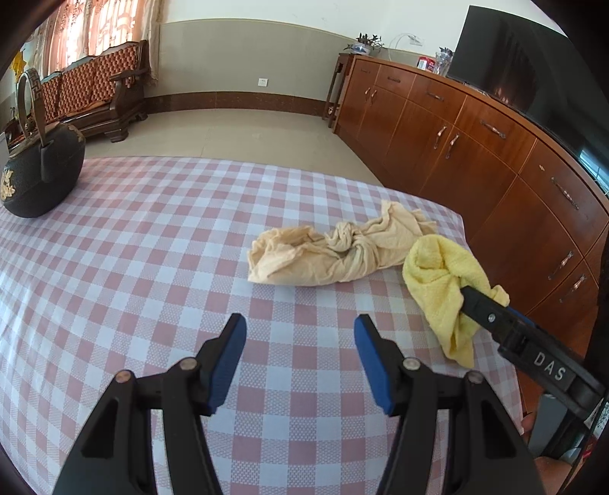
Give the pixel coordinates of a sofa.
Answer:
(95, 91)

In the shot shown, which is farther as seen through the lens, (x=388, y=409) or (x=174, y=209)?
(x=174, y=209)

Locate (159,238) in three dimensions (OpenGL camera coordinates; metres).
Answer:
(-0.114, 0.018, -0.168)

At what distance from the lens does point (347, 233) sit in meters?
0.158

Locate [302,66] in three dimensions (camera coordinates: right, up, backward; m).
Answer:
(0.047, 1.853, -1.655)

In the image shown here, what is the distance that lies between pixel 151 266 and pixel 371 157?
1509 mm

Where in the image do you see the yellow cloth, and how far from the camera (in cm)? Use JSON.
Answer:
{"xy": [434, 274], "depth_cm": 14.3}

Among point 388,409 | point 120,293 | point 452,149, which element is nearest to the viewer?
point 388,409

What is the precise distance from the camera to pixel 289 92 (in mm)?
1878

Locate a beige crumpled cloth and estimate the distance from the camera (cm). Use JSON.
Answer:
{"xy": [324, 255], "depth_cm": 15.3}

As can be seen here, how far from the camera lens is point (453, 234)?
0.839 feet

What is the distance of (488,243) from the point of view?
66.2 cm

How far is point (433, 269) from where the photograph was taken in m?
0.146

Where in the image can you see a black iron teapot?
(42, 175)

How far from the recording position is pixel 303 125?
1.818 m

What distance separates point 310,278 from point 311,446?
10.2 cm

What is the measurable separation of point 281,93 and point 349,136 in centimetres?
94.2

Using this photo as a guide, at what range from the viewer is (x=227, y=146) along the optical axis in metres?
1.313

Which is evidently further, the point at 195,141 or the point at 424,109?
the point at 195,141

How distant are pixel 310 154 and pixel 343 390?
150.5 cm

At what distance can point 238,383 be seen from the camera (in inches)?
4.45
